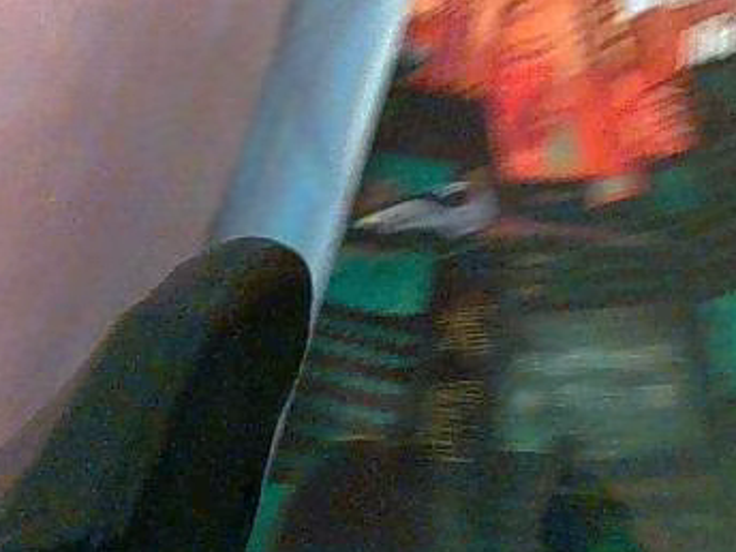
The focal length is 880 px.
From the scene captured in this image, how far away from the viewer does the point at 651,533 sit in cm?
11.3

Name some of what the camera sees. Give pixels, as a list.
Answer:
- pink cloth (18, 75)

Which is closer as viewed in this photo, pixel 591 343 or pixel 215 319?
pixel 215 319

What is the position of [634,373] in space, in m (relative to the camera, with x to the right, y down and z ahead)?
(0.038, 0.014, 0.124)

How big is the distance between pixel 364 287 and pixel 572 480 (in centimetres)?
6.0

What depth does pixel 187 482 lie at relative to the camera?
71mm

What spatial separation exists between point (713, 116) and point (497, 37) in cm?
5.6

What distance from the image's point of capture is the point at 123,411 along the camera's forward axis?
2.70 inches

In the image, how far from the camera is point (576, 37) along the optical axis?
0.517ft

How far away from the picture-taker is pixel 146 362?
0.074 m

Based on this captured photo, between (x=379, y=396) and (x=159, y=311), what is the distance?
0.077 metres

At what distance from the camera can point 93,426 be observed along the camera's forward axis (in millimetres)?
68

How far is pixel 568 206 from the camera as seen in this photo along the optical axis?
144mm

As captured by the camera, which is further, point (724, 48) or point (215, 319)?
point (724, 48)

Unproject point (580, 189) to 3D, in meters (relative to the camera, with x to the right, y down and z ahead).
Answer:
(0.036, -0.014, 0.144)

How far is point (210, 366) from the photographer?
2.99 inches

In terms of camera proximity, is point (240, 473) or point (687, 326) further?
point (687, 326)

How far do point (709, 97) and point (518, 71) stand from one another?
42mm
